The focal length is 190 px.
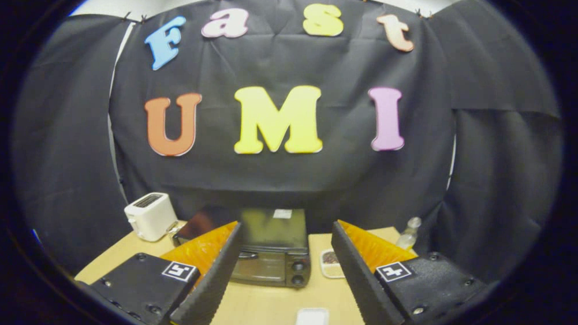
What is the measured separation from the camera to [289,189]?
2.450 feet

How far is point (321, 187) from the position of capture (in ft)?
2.438

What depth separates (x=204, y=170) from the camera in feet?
2.407

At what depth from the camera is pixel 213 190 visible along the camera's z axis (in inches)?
29.17

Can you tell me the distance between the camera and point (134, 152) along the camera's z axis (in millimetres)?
687

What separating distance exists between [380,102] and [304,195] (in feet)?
1.784

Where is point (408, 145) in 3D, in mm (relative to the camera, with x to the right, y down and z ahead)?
(528, -77, 696)

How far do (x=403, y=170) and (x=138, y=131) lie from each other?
1277mm

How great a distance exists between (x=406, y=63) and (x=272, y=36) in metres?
0.635

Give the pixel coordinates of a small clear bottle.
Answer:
[408,233]

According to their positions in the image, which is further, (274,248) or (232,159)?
(232,159)

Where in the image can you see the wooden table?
[262, 312]

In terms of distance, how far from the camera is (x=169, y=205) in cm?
65.5

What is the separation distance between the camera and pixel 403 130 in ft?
2.238

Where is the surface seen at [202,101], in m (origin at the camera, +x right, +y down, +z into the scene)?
(-0.369, -0.295, 0.693)

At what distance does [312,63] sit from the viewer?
0.666 m

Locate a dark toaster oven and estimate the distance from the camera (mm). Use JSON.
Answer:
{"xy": [268, 253], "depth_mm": 350}

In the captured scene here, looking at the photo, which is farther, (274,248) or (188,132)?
(188,132)

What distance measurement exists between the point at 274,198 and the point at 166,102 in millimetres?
706

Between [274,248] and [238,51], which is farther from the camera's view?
[238,51]

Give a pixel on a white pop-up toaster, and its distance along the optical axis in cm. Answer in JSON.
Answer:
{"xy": [150, 215], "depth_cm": 51.8}
